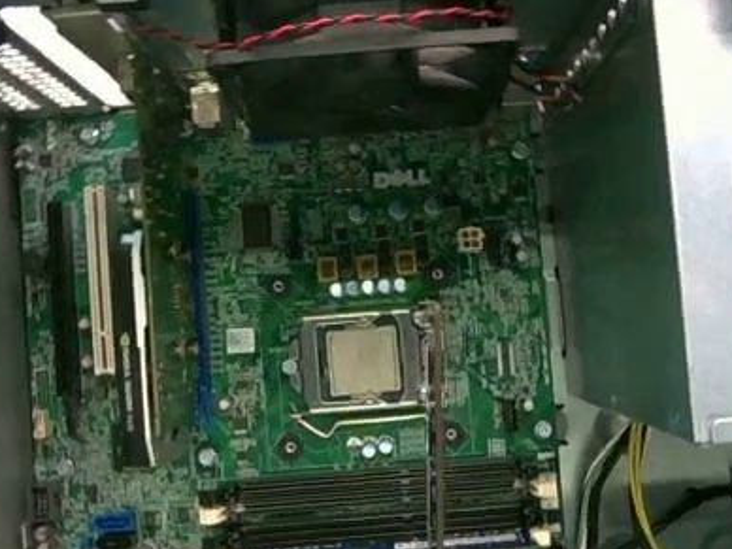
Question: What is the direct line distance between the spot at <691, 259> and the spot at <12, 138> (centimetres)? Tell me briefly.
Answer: roughly 30.6 centimetres

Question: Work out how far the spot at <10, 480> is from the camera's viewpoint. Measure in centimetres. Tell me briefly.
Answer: It's about 33.0 centimetres away.

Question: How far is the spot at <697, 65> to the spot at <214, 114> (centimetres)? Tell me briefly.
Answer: approx 20.1 centimetres

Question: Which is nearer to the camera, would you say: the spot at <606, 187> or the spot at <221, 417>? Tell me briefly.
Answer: The spot at <606, 187>, I think.

